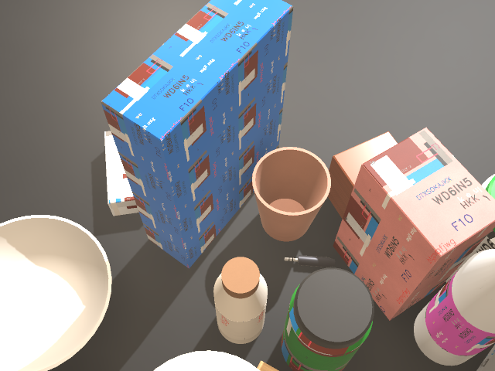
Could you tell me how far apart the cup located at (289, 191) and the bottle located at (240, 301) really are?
roughly 18 centimeters
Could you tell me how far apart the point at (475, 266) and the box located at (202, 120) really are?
roughly 23 centimeters
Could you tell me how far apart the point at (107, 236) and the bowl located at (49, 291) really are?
roughly 8 centimeters
